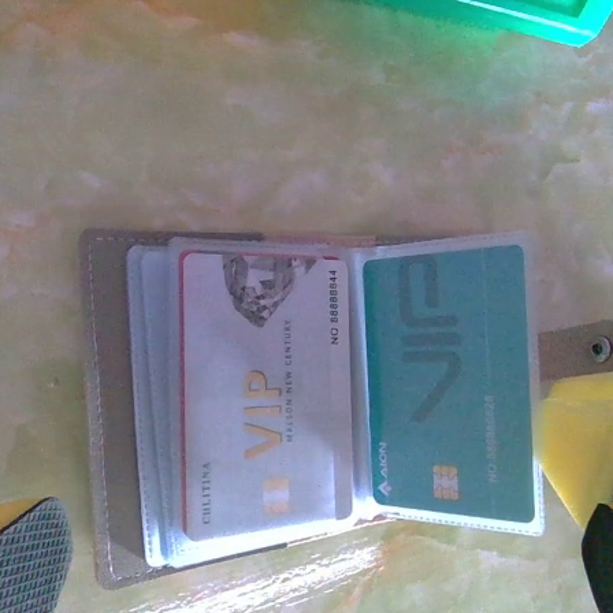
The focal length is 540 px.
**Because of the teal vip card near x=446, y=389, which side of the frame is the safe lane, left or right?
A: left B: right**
A

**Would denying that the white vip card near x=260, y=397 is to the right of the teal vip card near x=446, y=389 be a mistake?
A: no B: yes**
A

